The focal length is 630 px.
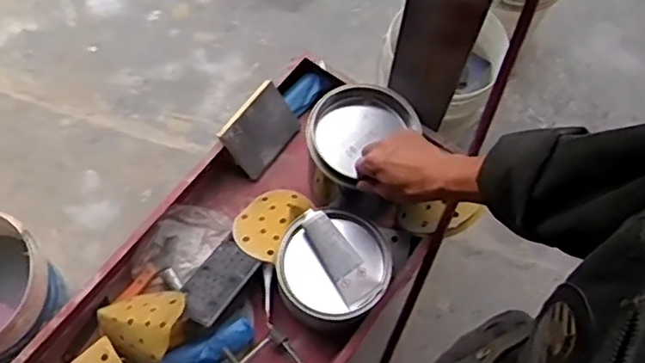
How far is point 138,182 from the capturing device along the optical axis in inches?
64.06

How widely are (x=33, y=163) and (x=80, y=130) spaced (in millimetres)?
153

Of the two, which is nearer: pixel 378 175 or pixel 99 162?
pixel 378 175

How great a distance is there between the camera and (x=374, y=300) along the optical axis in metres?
0.80

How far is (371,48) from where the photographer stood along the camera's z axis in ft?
6.13

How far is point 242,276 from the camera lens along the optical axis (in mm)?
846

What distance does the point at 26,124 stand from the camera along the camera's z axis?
1.70 m

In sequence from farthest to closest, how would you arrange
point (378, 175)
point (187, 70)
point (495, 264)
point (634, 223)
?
1. point (187, 70)
2. point (495, 264)
3. point (378, 175)
4. point (634, 223)

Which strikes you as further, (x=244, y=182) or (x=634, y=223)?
(x=244, y=182)

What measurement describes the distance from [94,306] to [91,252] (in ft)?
2.67

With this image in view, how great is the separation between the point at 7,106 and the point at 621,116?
164.2 centimetres

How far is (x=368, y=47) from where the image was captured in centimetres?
186.8

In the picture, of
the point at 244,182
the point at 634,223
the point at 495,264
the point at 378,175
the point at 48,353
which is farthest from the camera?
the point at 495,264

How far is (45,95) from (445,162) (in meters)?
1.41

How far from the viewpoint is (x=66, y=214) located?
161.1 cm

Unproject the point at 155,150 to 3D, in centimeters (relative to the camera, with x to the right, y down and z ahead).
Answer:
(-44.9, -8.4, 167.9)

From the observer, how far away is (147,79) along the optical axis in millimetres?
1813

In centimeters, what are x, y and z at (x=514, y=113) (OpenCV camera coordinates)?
(53.6, -19.1, 174.6)

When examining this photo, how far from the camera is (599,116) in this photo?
1702mm

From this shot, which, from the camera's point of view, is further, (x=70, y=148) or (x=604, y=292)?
(x=70, y=148)

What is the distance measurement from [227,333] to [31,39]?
137.7cm

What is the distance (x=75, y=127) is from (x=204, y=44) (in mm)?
448

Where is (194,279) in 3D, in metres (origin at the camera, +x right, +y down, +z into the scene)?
(-0.173, 0.133, 0.848)
